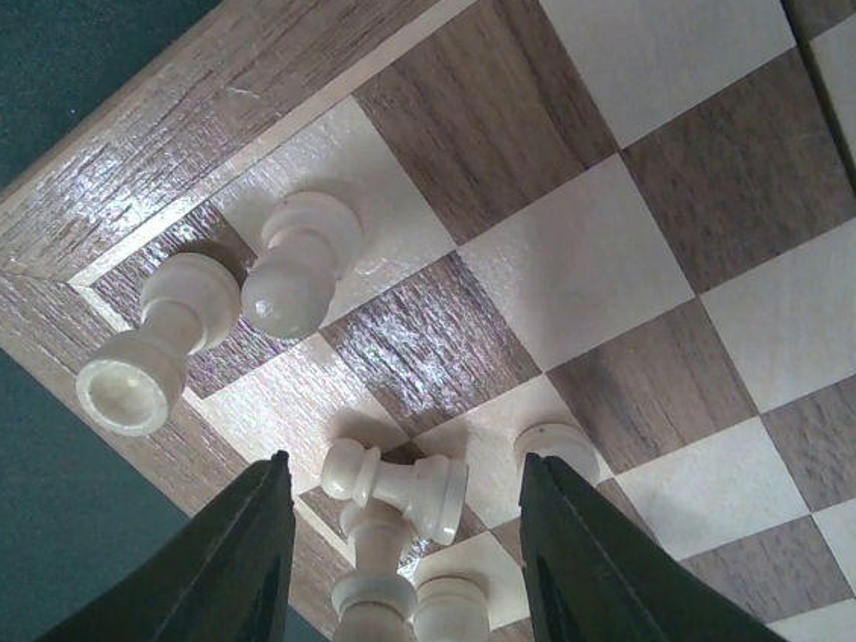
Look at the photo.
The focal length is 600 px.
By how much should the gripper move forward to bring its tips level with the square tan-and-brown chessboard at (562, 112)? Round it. about 2 cm
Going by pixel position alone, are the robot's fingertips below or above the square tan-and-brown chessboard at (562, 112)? below
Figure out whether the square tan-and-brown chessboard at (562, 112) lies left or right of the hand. right
